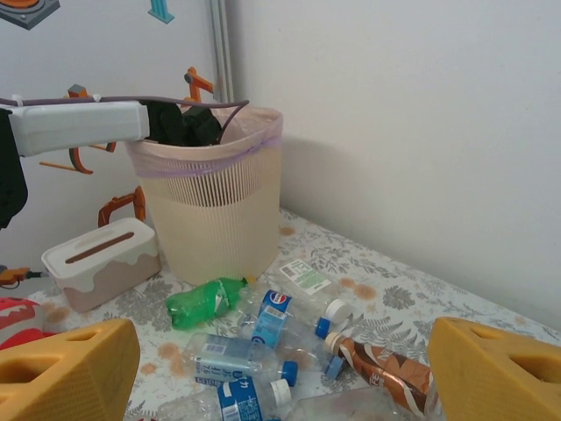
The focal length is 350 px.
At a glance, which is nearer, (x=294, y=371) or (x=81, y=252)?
(x=294, y=371)

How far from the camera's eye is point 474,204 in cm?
63.0

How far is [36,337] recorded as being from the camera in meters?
0.508

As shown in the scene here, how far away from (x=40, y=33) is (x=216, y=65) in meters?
0.389

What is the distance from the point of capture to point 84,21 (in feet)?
2.178

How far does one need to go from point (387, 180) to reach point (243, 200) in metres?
0.337

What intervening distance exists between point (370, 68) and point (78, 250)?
666 mm

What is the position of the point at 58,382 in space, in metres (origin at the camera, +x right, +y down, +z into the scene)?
(-0.041, 0.032, 0.063)

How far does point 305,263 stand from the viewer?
26.46 inches

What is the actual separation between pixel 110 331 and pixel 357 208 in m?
0.779

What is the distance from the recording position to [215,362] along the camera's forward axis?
0.472 m

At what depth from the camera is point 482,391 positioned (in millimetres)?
71

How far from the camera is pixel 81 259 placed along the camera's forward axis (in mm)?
635

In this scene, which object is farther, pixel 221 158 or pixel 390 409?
pixel 221 158

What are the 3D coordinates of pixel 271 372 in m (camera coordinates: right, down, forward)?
(-0.014, 0.223, 0.472)

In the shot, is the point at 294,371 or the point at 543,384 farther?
the point at 294,371

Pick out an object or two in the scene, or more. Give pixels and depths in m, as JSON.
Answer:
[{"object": "white box", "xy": [101, 254], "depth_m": 0.641}]

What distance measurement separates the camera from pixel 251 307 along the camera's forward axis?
55.9cm
